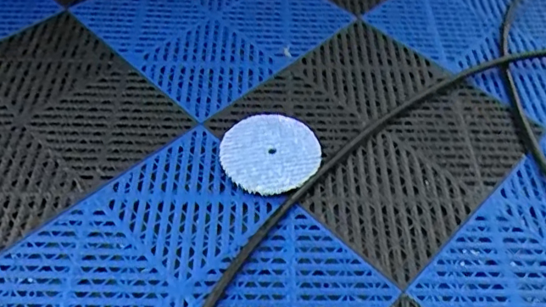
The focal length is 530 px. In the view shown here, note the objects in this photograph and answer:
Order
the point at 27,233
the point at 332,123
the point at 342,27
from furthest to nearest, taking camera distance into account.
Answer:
1. the point at 342,27
2. the point at 332,123
3. the point at 27,233

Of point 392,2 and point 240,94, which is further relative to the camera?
point 392,2

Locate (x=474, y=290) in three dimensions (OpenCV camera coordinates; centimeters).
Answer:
(25.8, 17.5, 67.3)

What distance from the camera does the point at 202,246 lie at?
70.1cm

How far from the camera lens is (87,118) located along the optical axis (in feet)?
2.771

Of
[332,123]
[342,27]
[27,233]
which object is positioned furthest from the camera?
[342,27]

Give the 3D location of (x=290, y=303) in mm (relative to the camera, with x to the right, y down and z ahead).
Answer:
(22, 188, 659)

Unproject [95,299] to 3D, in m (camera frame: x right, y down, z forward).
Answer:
(-0.221, 0.182, 0.653)

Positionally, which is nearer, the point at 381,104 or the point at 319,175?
the point at 319,175

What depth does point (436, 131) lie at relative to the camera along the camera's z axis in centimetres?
84.8

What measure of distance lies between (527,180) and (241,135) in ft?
1.430

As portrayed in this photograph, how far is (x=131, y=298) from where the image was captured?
2.148 feet

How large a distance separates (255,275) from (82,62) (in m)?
0.519

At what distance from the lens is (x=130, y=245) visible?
0.700m

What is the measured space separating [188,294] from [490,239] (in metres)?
0.414

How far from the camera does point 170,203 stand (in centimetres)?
74.3

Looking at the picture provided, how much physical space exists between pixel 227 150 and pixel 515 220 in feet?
1.397

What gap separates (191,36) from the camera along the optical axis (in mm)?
969

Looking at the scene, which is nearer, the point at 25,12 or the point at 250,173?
the point at 250,173

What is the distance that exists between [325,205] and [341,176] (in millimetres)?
57

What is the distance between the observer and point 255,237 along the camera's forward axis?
0.706 metres

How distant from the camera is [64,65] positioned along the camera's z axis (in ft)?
3.069

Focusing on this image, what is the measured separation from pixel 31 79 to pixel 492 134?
78.1cm
